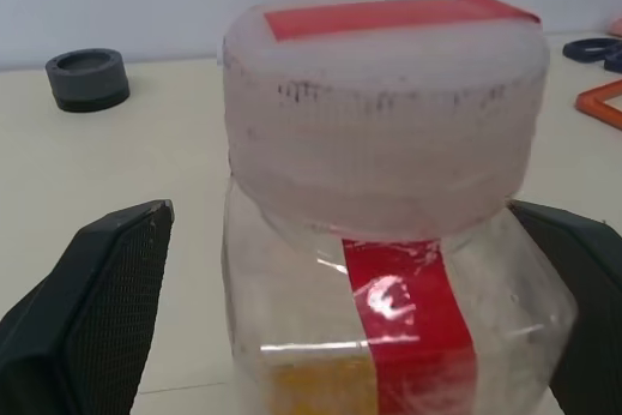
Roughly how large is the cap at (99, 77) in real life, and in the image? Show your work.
Physical size: about 6.3 cm
Opposite edges: (52, 89), (125, 71)
Size in the image = sqrt((125 - 52)^2 + (89 - 71)^2) = 75 px
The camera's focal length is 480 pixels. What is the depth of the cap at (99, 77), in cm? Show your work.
Distance from the camera = focal length * physical size / size in the image = 480 * 6.3 / 75 = 40.3 cm
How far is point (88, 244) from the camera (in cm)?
7.2
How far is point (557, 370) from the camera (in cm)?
7.5
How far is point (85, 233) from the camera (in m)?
0.076
